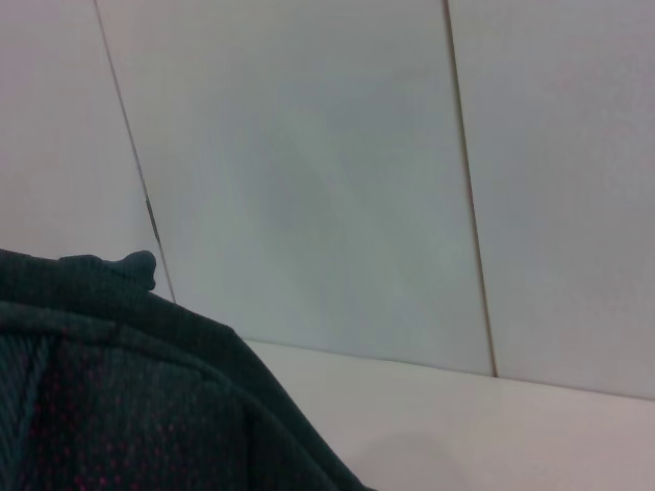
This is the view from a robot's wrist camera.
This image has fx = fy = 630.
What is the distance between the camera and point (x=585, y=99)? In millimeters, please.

340 mm

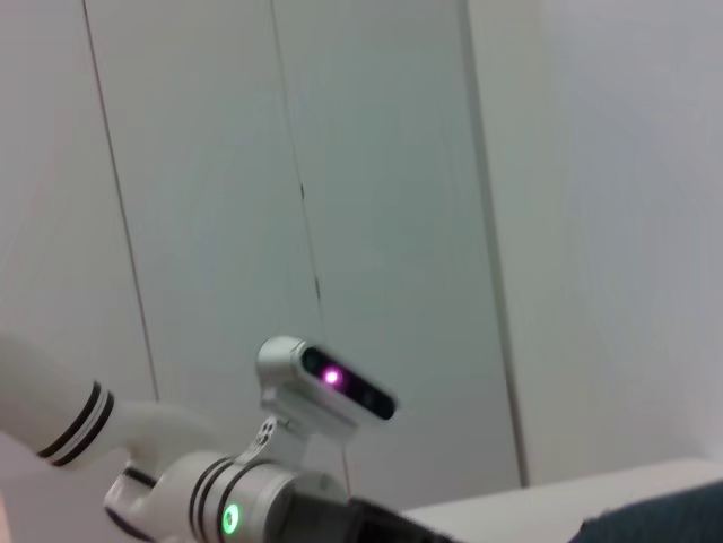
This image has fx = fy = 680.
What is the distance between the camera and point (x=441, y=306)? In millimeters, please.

1198 mm

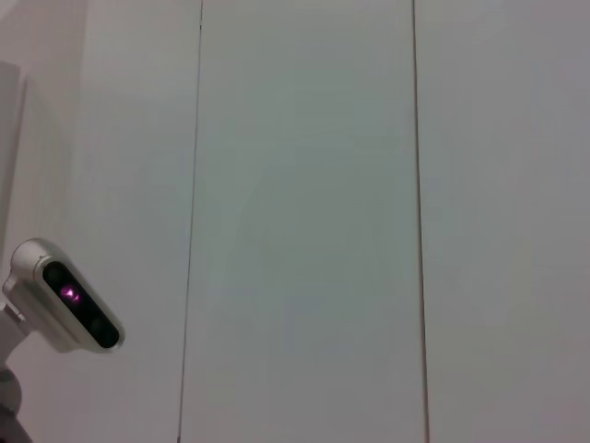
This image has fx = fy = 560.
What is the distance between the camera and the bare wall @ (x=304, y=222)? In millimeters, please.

630 mm

